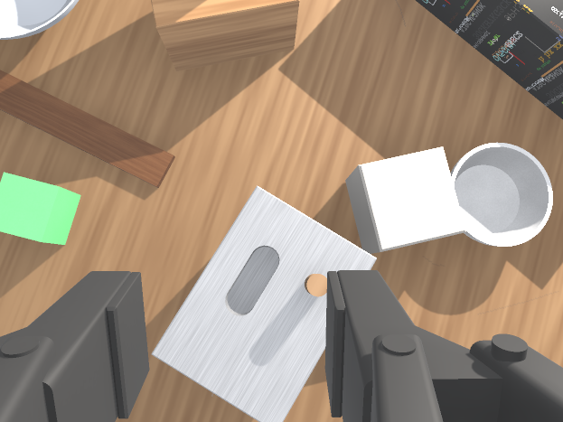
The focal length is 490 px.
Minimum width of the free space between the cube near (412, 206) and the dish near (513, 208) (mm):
4 mm
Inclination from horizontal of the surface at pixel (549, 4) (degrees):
0 deg
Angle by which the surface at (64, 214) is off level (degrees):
90 deg
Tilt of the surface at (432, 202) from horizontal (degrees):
0 deg
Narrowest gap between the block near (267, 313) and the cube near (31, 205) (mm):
79 mm
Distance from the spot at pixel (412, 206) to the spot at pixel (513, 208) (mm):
79 mm
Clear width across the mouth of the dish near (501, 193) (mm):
50 mm
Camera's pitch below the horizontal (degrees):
83 deg
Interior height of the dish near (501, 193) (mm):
19 mm
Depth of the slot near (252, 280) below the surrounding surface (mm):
11 mm
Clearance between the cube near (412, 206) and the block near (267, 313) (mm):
9 mm
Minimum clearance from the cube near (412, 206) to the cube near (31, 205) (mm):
146 mm
